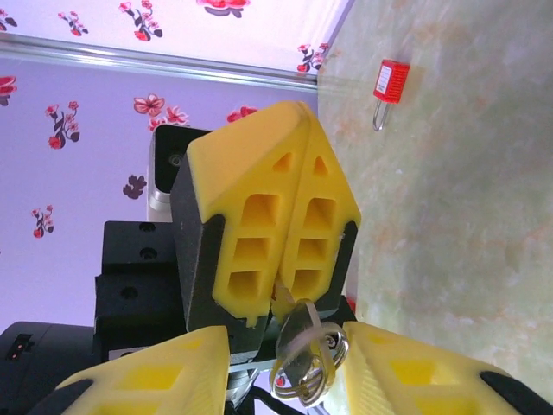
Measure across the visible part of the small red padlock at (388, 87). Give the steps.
Physical span: about 9.7 cm
Edge pixels: (376, 131), (396, 62)
Apparent span = sqrt((396 - 376)^2 + (131 - 62)^2) = 72 px
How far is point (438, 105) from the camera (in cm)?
34.2
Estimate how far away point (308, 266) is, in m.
0.106
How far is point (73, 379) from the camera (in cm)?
6.5
